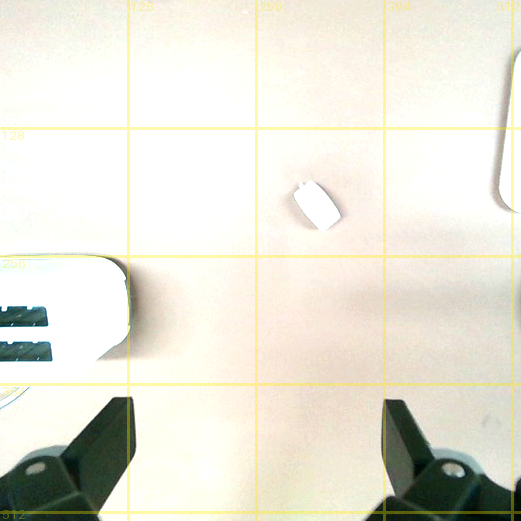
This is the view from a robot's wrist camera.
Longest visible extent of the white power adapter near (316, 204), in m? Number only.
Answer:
0.07
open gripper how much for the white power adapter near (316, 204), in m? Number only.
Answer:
0.04
